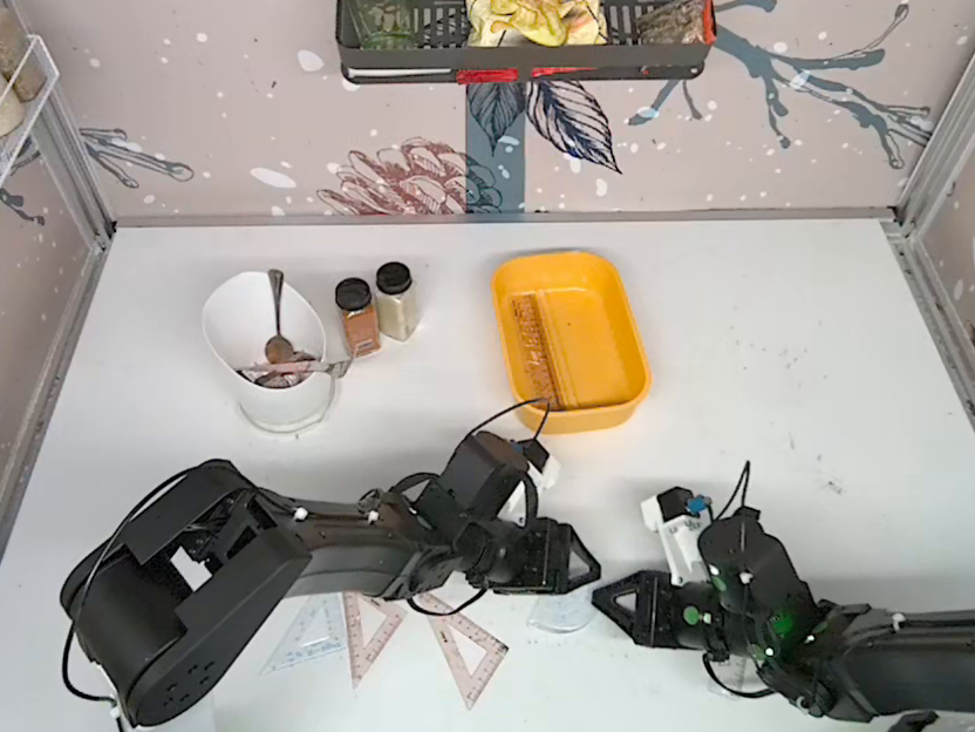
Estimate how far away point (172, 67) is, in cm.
109.3
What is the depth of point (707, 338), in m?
1.083
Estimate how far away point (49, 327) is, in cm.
115.8
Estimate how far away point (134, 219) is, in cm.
125.5
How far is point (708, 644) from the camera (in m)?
0.758
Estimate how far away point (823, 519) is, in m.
0.935
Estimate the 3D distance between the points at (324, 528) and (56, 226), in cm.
82.3
